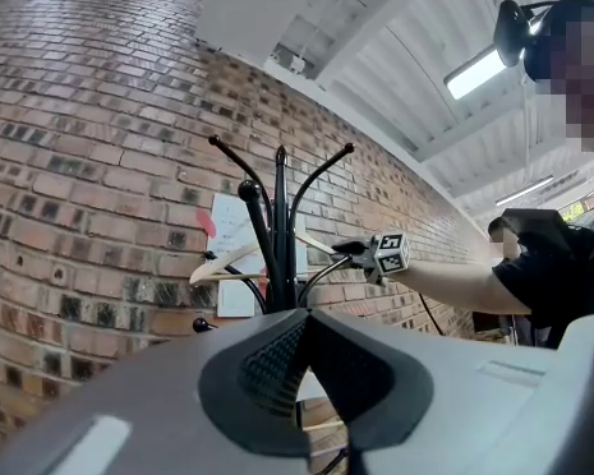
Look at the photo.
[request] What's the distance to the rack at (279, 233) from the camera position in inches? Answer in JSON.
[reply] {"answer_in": 13.8}
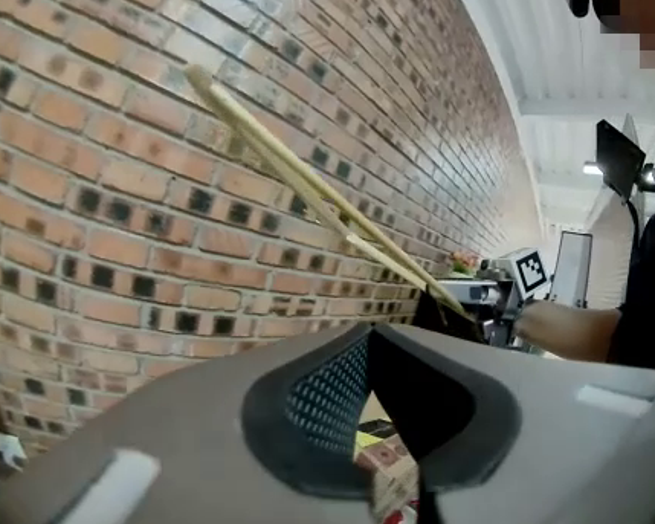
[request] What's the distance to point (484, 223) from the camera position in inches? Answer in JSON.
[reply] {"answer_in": 50.0}
